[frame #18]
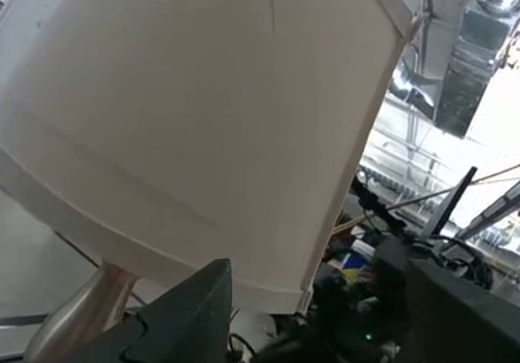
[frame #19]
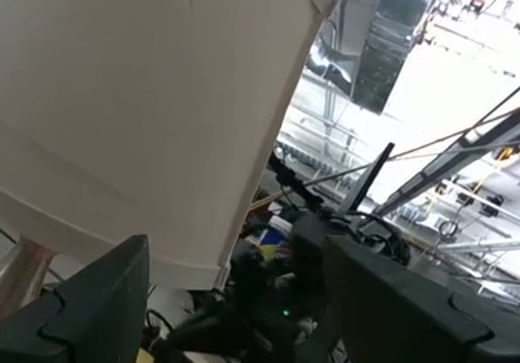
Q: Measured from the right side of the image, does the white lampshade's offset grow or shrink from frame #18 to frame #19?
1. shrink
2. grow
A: 2
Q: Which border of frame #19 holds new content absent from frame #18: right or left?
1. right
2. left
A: 1
